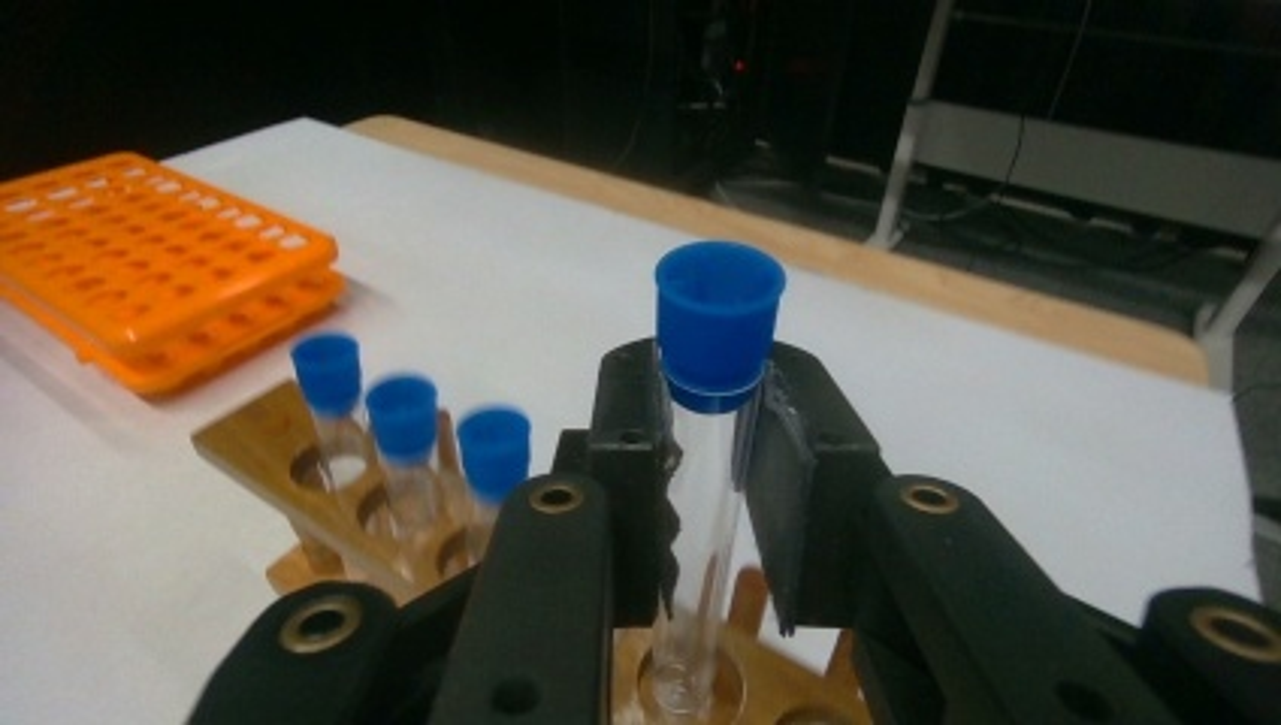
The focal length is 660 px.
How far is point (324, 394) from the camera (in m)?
0.17
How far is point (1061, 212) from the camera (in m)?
1.88
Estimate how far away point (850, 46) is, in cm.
151.6
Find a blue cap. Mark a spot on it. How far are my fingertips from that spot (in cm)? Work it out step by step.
Where the fingertips would meet: at (690, 412), depth: about 11.2 cm
Blue cap: at (723, 279), depth: about 8.4 cm
Forward = object depth - fingertip depth = 8.4 - 11.2 = -2.8 cm
Right of the fingertips: about 0.2 cm
Down from the fingertips: about -1.9 cm
Straight-line distance = sqrt(forward^2 + right^2 + down^2) = sqrt((-2.8)^2 + 0.2^2 + (-1.9)^2) = 3.4 cm
